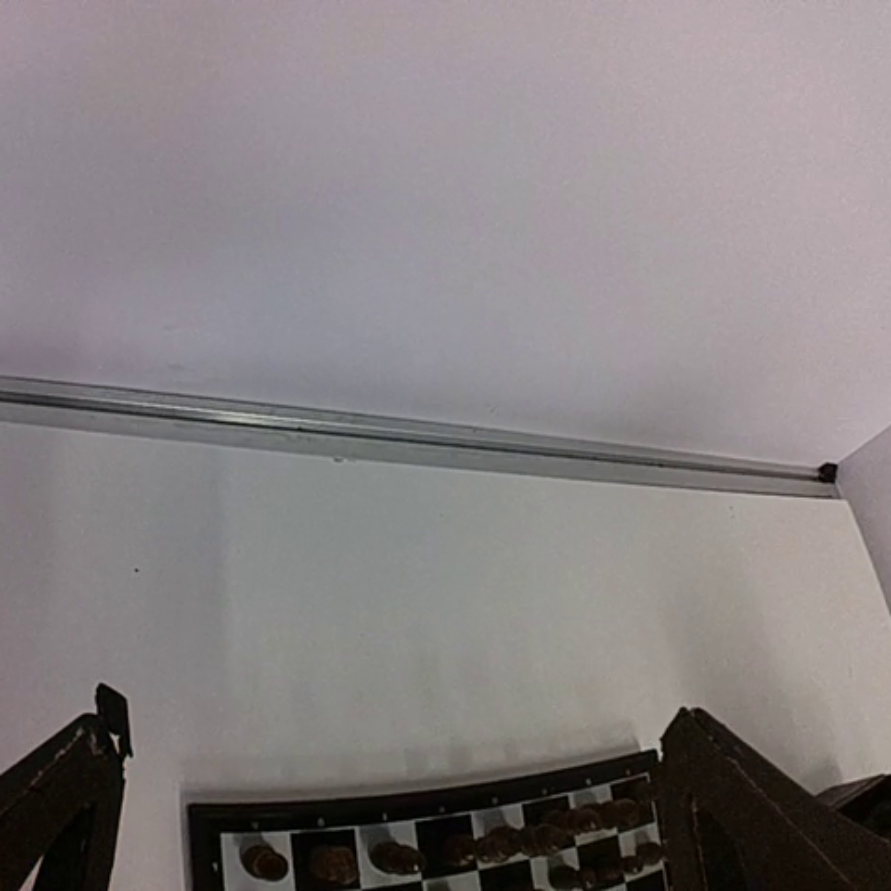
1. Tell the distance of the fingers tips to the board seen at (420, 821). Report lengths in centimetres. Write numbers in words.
Twenty-three centimetres.
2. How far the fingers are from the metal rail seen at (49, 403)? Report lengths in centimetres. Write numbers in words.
Thirty-five centimetres.
